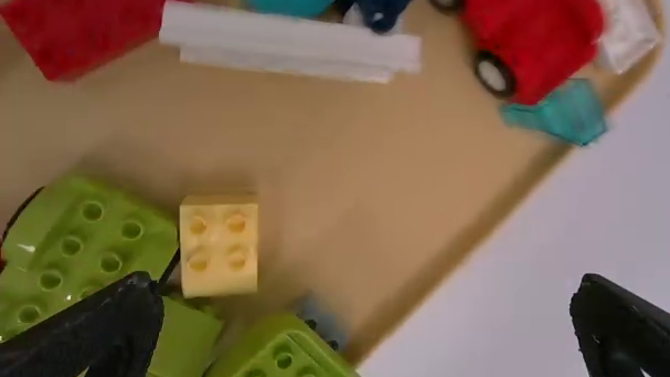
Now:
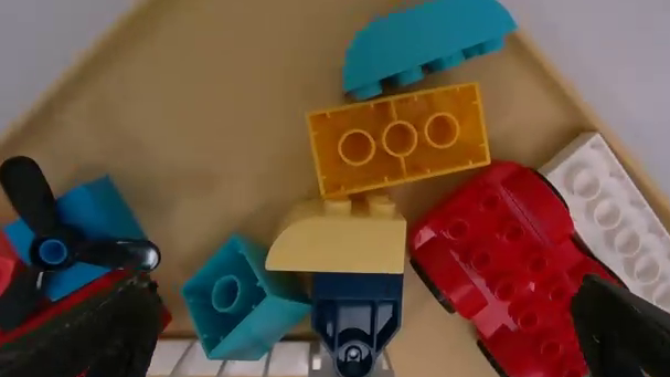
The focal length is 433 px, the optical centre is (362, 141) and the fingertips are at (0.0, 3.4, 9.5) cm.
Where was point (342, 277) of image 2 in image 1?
out of view
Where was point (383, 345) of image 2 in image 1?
[405, 3]
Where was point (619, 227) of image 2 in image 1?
out of view
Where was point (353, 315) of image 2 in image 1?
out of view
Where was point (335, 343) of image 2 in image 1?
out of view
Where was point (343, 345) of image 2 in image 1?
out of view
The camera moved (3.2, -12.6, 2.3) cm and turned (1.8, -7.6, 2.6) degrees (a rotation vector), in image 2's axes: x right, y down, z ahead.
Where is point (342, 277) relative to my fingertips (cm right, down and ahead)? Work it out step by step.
Same point in image 1: out of view, so can't triangulate
Estimated depth ≈ 15.5 cm
Right of the camera = (x - centre x) · depth / focal length = (342 - 362) · 15.5 / 433 = -0.7 cm
Down from the camera = (y - centre y) · depth / focal length = (277 - 141) · 15.5 / 433 = 4.9 cm
Offset = (right, down, depth) - fingertips = (-0.7, 4.9, 15.5) - (0.0, 3.4, 9.5) = (-0.7, 1.5, 6.0) cm
If I closed now, would that point be between the fingertips? no
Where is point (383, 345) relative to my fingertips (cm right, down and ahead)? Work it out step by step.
Same point in image 1: (405, 3)
Lens distortion: small
Without the rotation = (405, 3) rotated by (-1.8, 7.6, -2.6) degrees = (457, 12)
Parallax in y = 12 - 345 = -333 px
Pixels from centre = 12 - 141 = -129 px
Depth = (focal length · move down - pixels from centre · move ahead) / parallax = (433 · (-12.6) - (-129) · 2.3) / (-333) = (-5455.8 - (-296.7)) / (-333) = -5159.1 / (-333) = 15.5 cm
Right of the camera = (x - centre x) · depth / focal length = (383 - 362) · 15.5 / 433 = 0.8 cm
Down from the camera = (y - centre y) · depth / focal length = (345 - 141) · 15.5 / 433 = 7.3 cm
Offset = (right, down, depth) - fingertips = (0.8, 7.3, 15.5) - (0.0, 3.4, 9.5) = (0.8, 3.9, 6.0) cm
If I closed now, would that point be between the fingertips? no
